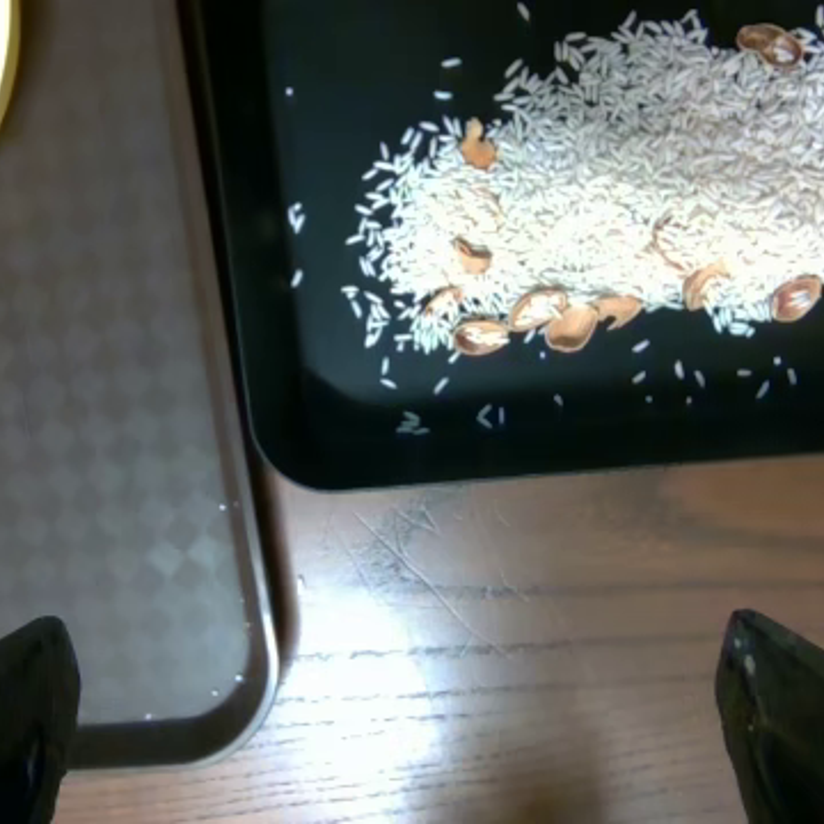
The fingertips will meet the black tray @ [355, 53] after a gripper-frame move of 11 millimeters left, 76 millimeters up and 215 millimeters forward.
